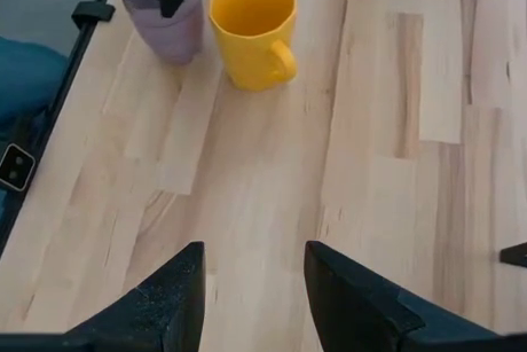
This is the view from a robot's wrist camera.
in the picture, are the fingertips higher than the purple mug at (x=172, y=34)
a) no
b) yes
a) no
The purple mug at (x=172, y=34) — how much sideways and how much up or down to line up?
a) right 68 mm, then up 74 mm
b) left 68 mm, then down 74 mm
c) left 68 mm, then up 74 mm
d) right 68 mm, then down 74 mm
c) left 68 mm, then up 74 mm
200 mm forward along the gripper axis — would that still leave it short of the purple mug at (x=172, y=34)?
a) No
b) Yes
b) Yes
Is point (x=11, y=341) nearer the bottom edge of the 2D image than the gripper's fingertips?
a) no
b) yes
b) yes
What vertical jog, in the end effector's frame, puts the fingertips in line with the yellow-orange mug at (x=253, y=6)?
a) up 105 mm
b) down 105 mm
a) up 105 mm
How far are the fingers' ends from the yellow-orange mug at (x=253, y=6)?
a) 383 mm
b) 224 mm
a) 383 mm
